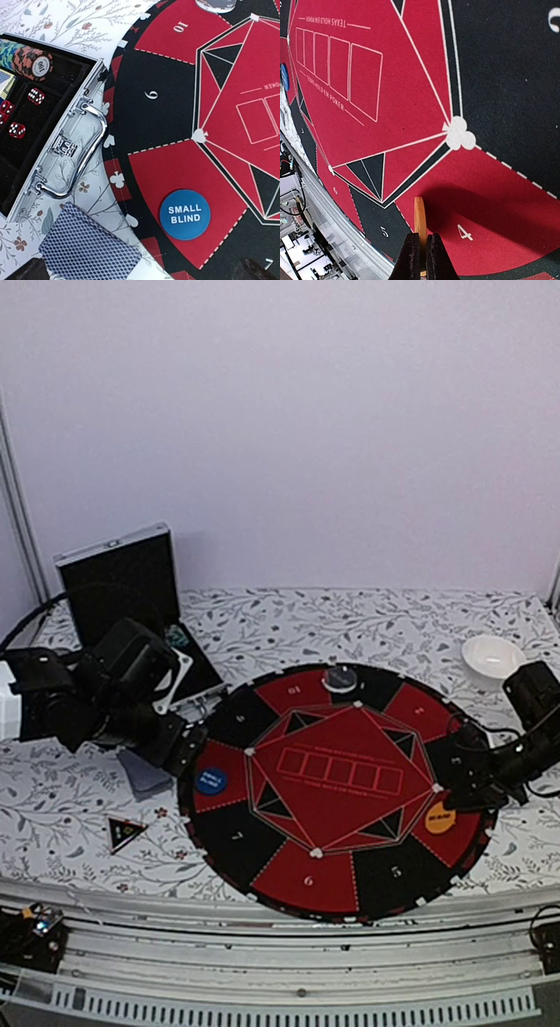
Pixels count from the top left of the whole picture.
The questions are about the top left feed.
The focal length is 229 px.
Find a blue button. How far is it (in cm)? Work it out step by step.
Location: (185, 213)
Edges: (159, 215), (210, 215)
Apparent size = 210 - 159 = 51 px
Real size ~ 4.9 cm
Distance from the camera = focal length * real size / apparent size = 229 * 4.9 / 51 = 22.0 cm
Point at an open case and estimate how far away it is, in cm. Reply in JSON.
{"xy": [62, 147], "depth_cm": 22.3}
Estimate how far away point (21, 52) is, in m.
0.240
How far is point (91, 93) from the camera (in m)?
0.247
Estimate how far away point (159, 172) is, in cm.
22.3
